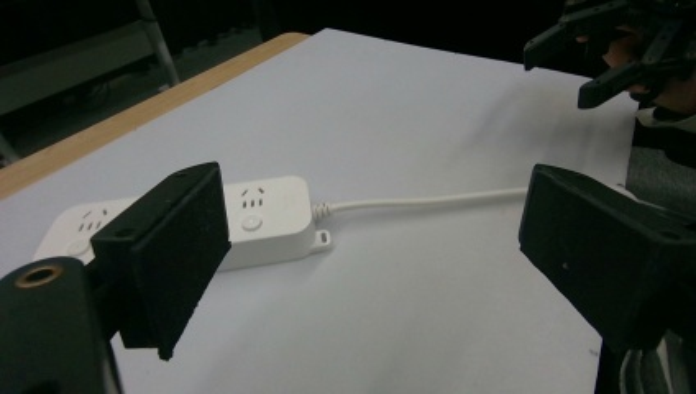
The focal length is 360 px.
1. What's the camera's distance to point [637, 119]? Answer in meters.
0.404 m
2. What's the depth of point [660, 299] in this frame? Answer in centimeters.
6.3 cm
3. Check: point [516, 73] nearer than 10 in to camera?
no
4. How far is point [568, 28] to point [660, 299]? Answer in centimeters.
31.8 cm
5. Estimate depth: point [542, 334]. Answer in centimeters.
22.8 cm
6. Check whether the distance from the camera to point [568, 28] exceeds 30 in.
no
